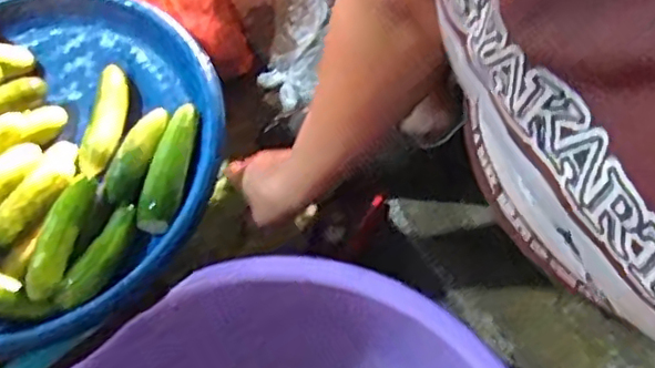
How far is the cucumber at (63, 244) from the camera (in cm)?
56.8
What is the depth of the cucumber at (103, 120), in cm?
63.7
